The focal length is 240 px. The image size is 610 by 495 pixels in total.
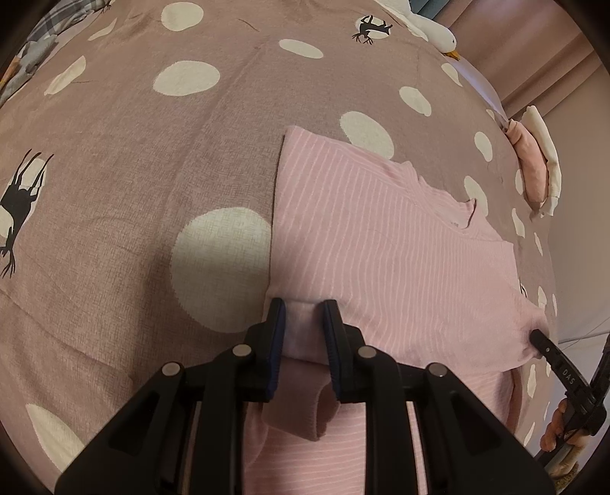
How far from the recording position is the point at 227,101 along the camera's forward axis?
16.2 cm

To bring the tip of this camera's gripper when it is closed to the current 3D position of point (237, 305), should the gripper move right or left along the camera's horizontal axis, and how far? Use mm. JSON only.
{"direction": "left", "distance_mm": 36}

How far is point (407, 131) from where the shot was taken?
0.25 meters

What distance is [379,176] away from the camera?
0.19m

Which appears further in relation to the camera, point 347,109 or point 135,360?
point 347,109

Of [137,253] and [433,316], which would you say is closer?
[137,253]

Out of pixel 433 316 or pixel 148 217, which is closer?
pixel 148 217

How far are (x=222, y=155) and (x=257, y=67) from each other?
0.467 feet

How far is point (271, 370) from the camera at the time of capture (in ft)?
0.23

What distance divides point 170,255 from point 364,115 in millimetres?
239

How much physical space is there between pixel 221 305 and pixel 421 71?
487 millimetres

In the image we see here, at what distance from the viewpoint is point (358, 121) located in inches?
8.57

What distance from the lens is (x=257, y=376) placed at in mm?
69

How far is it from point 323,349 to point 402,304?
0.230ft

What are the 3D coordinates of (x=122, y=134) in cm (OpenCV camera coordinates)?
(-13.8, -8.6, 11.9)

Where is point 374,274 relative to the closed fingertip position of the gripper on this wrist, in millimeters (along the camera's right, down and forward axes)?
(45, -19, 16)

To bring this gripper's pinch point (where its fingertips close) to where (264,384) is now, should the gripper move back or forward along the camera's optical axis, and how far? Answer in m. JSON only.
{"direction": "back", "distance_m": 0.065}

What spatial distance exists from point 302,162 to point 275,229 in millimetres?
57

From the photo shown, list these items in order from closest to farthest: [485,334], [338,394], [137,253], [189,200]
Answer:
[338,394]
[137,253]
[189,200]
[485,334]

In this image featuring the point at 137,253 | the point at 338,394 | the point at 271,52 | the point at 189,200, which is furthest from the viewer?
the point at 271,52

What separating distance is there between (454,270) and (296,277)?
155 mm

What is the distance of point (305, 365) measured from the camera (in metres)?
0.10

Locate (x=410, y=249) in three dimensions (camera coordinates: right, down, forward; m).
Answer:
(0.081, 0.000, 0.170)

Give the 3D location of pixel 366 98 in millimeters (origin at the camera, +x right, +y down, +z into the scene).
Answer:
(77, -191, 245)

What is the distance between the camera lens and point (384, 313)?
5.40 inches

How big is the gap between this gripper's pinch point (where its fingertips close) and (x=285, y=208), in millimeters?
62

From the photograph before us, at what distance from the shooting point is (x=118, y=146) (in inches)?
4.54
